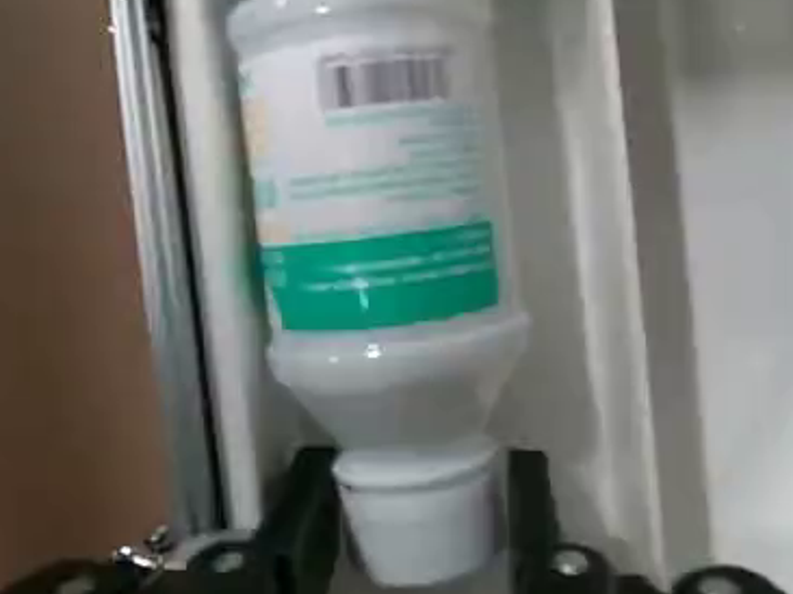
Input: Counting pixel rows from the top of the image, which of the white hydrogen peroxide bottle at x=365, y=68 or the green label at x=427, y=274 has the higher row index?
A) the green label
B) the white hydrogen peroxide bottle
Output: A)
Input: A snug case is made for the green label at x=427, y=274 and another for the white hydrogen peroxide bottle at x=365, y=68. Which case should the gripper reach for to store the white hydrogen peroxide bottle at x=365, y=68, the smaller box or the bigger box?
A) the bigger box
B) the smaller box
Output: A)
